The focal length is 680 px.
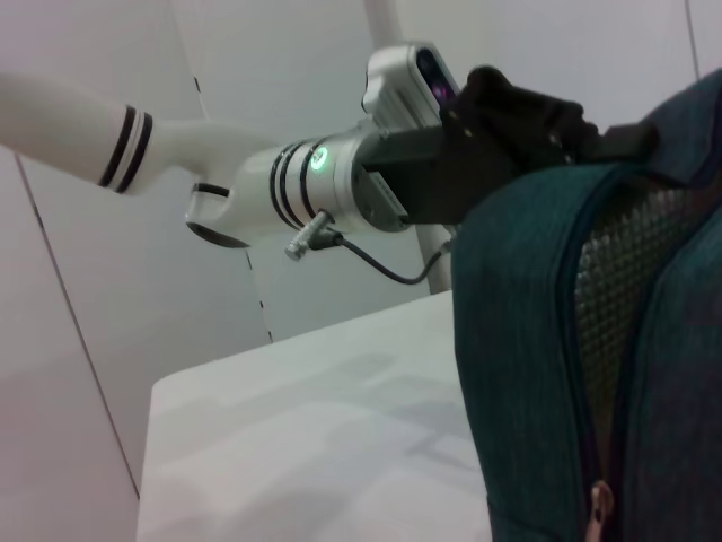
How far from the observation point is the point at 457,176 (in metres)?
0.311

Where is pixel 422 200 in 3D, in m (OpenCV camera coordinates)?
(0.027, -0.036, 0.338)

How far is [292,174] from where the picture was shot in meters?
0.382

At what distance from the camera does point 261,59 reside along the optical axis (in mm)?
1519

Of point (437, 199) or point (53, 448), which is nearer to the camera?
point (437, 199)

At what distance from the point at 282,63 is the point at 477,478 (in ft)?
4.239

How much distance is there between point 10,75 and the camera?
387mm

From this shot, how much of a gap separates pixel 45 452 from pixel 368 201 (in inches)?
61.23

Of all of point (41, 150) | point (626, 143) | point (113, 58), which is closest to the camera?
point (626, 143)

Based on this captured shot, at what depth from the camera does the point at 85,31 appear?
4.852ft

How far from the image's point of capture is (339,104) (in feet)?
5.053

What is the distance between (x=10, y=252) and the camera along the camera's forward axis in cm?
151.6

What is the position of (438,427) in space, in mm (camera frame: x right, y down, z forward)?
(48, 107, 472)

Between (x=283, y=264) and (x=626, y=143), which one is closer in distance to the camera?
(x=626, y=143)

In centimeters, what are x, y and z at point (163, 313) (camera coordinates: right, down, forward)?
(-48.5, 9.5, 161.7)

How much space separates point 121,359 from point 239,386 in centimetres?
107.7

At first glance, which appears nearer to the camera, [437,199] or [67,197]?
[437,199]

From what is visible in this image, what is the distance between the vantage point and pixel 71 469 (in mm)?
1650

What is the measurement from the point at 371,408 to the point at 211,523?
163 millimetres

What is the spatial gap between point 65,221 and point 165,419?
1.079 meters

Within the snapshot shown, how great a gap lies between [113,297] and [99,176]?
4.049 ft

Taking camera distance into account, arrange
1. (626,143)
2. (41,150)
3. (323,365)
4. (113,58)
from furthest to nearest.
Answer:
(113,58) → (323,365) → (41,150) → (626,143)

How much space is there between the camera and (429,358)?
2.034ft
